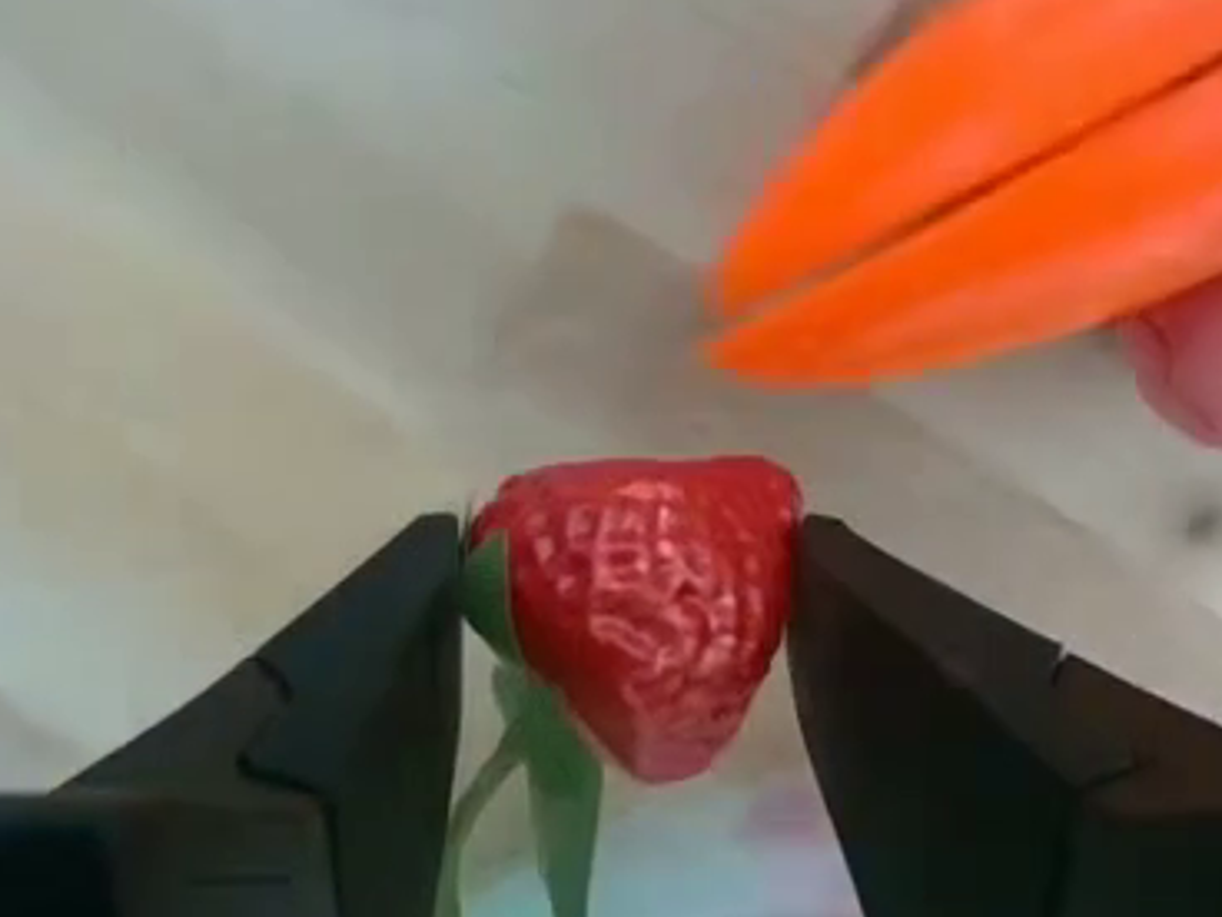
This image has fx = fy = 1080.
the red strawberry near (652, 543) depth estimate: 9.6 centimeters
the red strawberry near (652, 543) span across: 2.5 centimeters
